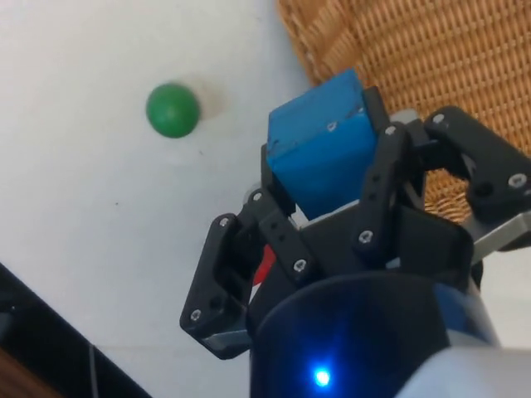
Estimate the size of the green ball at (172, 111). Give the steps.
Actual size: about 4.2 cm
Edge pixels: (172, 84), (172, 137)
Size in the image = 137 - 84 = 53 px
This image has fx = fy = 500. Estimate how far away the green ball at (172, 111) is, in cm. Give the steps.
Depth = focal length * actual size / size in the image = 500 * 4.2 / 53 = 39.6 cm
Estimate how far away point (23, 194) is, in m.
0.515
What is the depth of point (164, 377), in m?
0.731
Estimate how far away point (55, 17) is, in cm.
39.3
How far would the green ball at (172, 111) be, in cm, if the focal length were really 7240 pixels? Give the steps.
Depth = focal length * actual size / size in the image = 7240 * 4.2 / 53 = 573.7 cm
